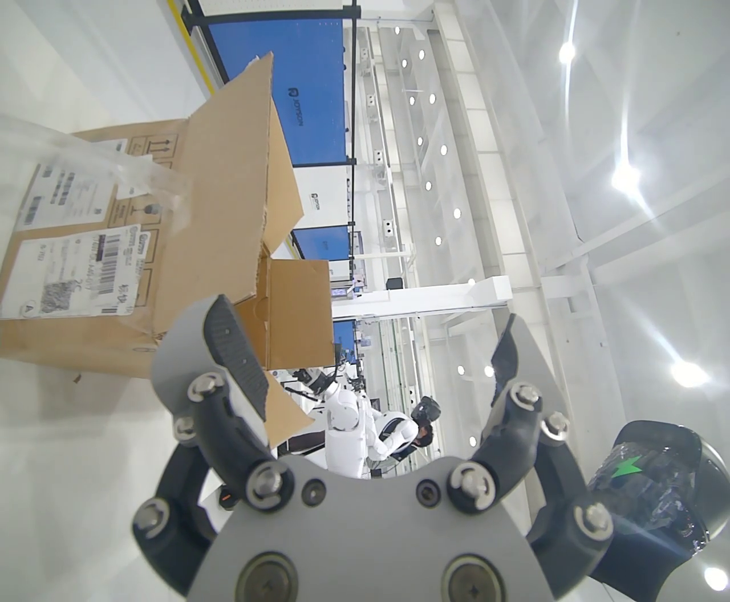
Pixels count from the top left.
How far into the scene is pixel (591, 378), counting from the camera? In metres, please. around 4.16 meters
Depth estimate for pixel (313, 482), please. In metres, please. around 0.06 meters
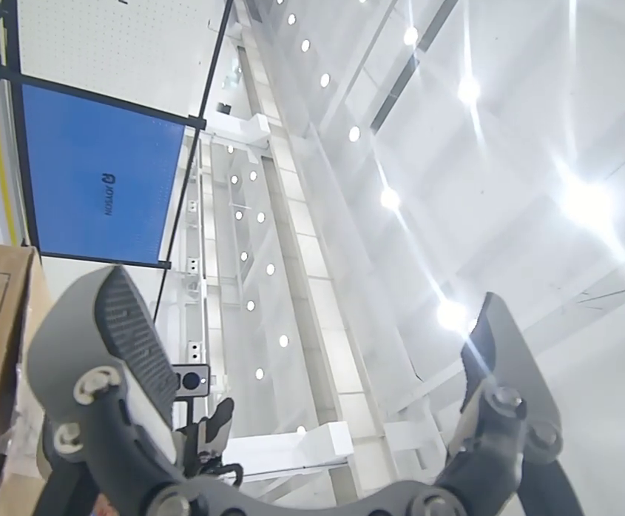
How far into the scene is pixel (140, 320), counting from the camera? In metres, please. around 0.10 meters
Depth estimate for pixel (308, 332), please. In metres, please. around 6.26 meters
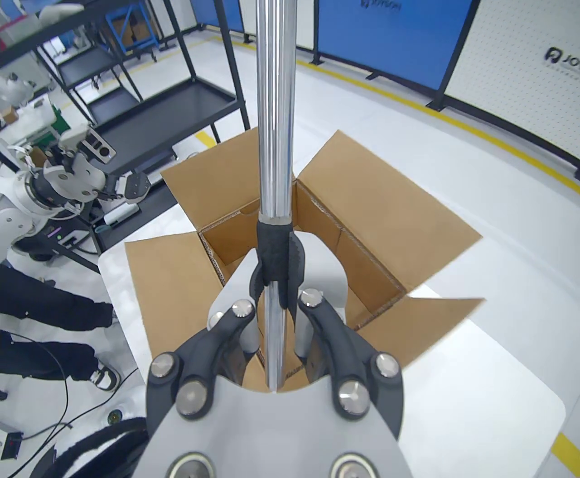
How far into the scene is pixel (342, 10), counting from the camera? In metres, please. around 1.83 meters
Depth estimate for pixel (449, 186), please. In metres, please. around 1.37 meters
